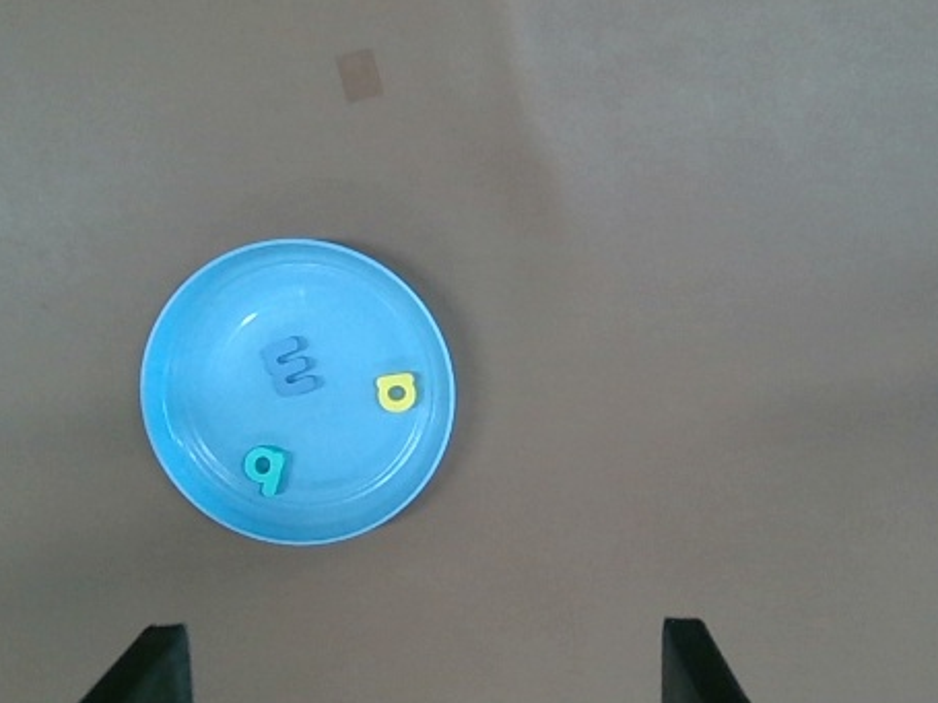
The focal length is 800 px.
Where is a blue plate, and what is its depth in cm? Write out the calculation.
Position in the image: (297, 378)
Edges: (141, 391), (454, 391)
Span in the image = 454 - 141 = 313 px
Physical span ≈ 19.8 cm
Depth = focal length * physical span / span in the image = 800 * 19.8 / 313 = 50.6 cm
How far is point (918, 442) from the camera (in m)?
0.547
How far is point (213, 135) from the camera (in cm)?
50.7
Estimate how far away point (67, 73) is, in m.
0.499
